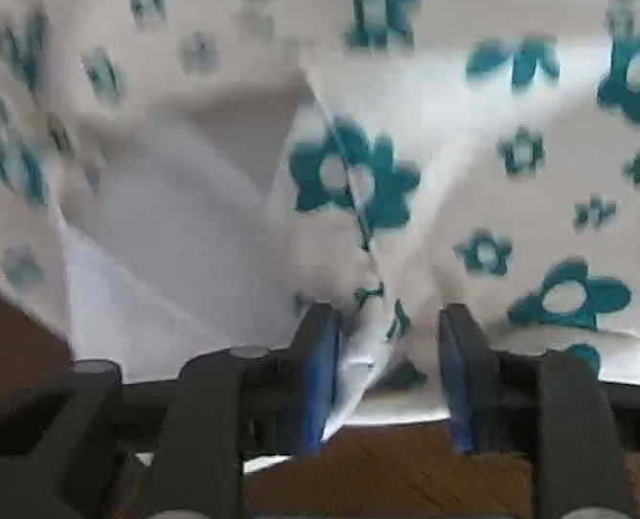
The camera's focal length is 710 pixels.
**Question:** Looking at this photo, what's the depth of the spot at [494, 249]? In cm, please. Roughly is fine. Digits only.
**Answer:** 19

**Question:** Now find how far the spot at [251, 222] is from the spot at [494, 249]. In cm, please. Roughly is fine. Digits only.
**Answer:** 7

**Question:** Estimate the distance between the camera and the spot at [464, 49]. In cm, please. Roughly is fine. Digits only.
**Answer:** 20

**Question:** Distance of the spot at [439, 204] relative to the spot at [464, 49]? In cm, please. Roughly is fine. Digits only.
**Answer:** 5

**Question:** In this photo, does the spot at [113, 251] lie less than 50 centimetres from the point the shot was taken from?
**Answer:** yes

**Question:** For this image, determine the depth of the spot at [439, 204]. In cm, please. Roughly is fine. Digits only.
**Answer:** 19

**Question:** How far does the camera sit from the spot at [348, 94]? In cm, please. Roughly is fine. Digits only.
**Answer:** 20

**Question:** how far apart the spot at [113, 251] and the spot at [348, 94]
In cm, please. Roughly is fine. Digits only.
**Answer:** 8

